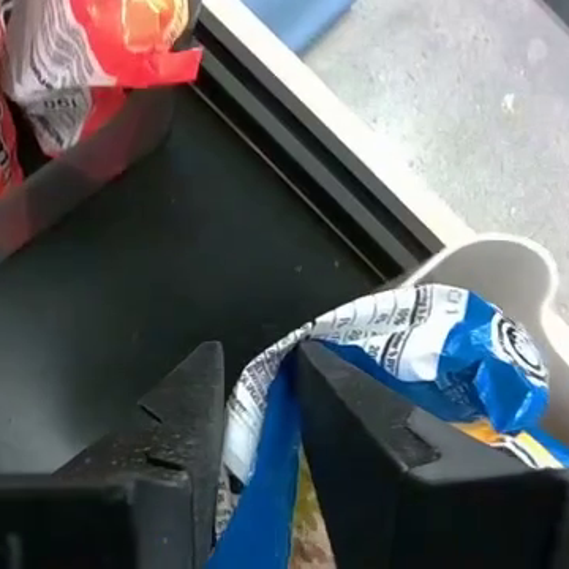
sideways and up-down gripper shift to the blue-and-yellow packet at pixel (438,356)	Right by 0.03 m; up by 0.01 m
